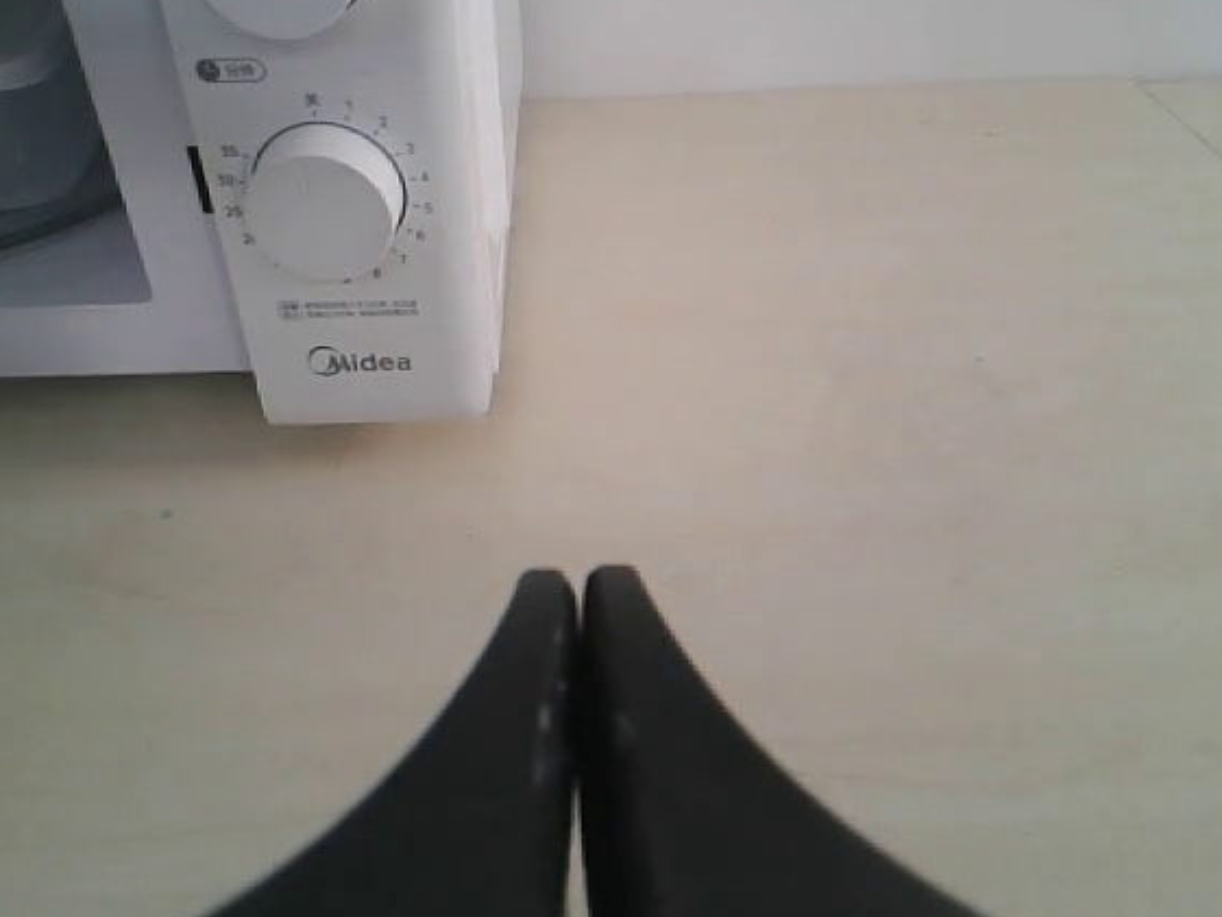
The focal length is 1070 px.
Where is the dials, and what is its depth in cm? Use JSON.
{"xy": [323, 197], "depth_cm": 31.3}
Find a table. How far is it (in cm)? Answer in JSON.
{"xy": [872, 316], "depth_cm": 46.8}
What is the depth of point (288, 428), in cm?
41.7
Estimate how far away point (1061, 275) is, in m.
0.491
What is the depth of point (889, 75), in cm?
66.4
